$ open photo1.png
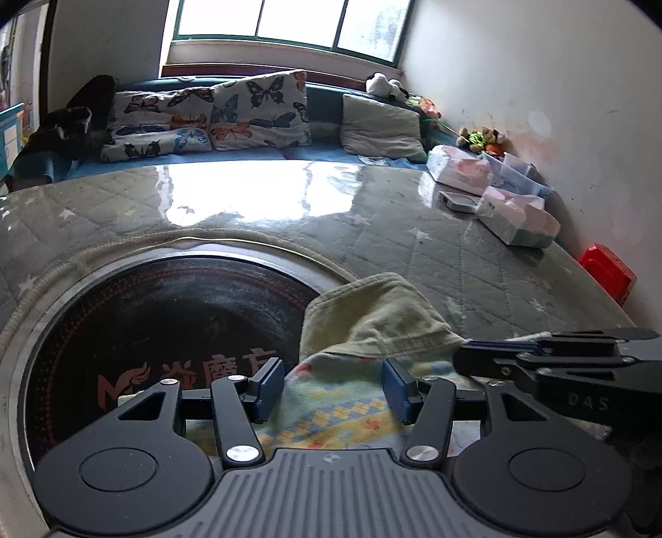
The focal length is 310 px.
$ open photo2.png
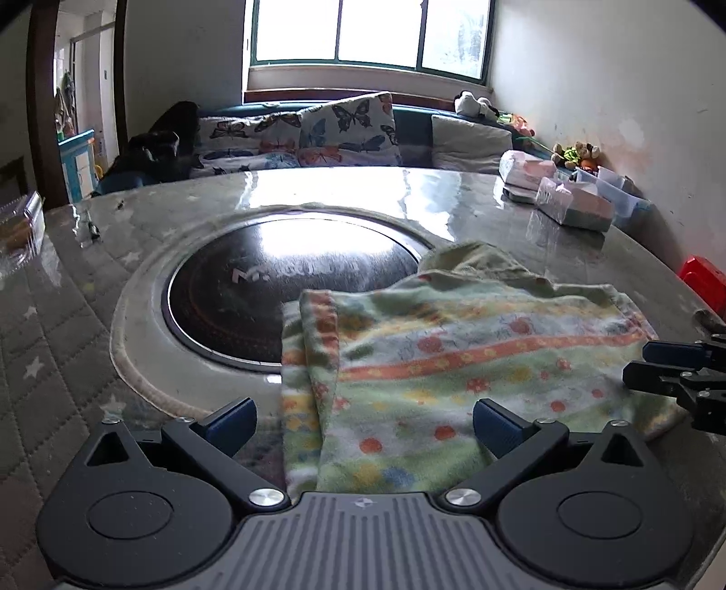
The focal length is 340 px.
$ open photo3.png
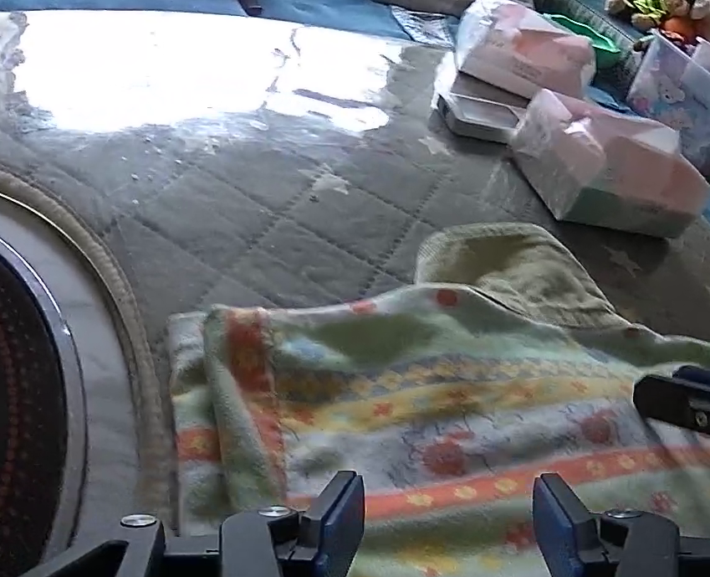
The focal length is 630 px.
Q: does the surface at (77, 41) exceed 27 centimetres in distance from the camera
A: yes
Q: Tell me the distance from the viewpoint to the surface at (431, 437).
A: roughly 20.3 centimetres
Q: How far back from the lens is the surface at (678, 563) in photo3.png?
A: roughly 8.2 centimetres
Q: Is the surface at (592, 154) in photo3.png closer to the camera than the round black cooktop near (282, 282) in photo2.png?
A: no
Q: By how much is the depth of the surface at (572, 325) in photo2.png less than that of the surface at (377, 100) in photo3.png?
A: 20.6 centimetres
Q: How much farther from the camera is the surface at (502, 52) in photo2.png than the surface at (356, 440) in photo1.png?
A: 195.7 centimetres
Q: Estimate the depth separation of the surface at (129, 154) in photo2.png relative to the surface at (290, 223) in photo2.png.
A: roughly 69.1 centimetres
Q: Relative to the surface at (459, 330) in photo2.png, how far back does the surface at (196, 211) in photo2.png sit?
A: roughly 17.7 centimetres
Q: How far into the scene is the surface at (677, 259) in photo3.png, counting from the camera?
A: roughly 40.4 centimetres
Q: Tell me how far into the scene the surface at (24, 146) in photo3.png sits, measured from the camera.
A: roughly 28.0 centimetres
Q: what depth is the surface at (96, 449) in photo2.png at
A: roughly 6.6 centimetres
